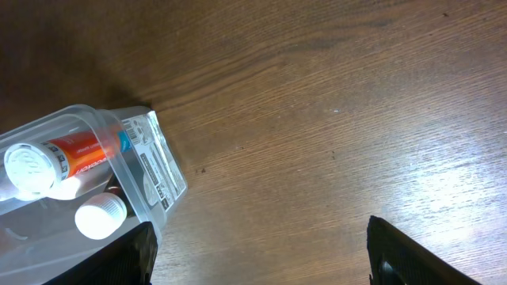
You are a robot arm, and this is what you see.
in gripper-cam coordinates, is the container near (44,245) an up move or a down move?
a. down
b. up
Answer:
a. down
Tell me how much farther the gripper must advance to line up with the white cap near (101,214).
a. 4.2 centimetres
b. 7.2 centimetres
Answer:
b. 7.2 centimetres
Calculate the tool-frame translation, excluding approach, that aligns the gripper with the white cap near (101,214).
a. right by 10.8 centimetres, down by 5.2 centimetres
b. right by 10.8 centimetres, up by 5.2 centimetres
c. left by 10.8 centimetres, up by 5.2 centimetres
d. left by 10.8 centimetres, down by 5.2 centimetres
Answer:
d. left by 10.8 centimetres, down by 5.2 centimetres
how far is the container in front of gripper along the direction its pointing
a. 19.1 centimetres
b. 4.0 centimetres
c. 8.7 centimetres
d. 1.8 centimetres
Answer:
a. 19.1 centimetres
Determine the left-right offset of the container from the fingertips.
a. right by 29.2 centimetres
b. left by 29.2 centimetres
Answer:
b. left by 29.2 centimetres
